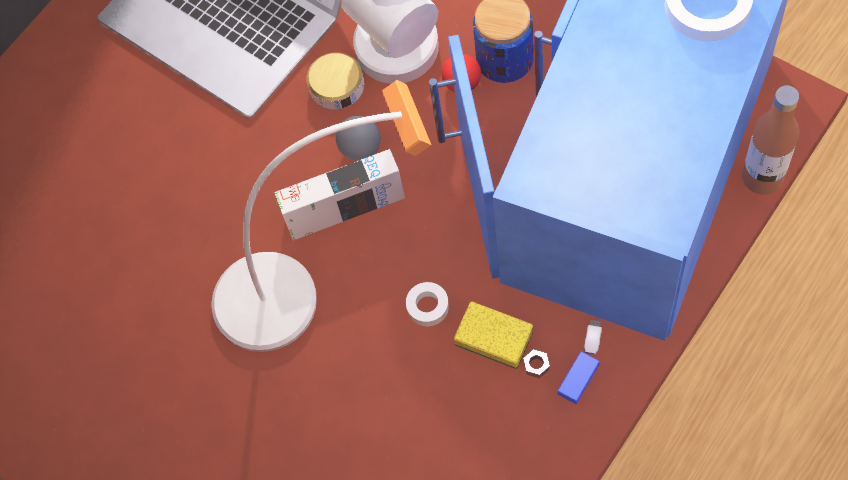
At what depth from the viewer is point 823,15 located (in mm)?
3104

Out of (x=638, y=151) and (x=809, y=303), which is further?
(x=809, y=303)

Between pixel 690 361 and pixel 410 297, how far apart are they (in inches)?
39.84

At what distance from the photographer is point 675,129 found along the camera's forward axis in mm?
1752

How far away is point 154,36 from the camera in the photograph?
219.6 centimetres

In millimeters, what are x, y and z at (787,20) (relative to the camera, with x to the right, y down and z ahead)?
(808, -488, 3107)

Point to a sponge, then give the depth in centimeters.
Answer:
[493,335], 192.9 centimeters

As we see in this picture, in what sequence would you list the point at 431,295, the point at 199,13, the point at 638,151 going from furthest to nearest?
the point at 199,13
the point at 431,295
the point at 638,151

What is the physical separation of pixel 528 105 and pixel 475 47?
0.118 m

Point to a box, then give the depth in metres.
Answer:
[340,194], 1.973 metres

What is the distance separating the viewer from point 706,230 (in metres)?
1.935

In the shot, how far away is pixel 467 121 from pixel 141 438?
63.7cm

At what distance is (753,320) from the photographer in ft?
9.273

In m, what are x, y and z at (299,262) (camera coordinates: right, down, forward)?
(-0.181, 0.033, 2.028)

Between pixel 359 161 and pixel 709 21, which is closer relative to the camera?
pixel 709 21

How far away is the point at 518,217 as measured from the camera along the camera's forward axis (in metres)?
1.758

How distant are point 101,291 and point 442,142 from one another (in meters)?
0.541

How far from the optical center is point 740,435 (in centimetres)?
273.2

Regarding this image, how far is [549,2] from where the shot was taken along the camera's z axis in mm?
2175
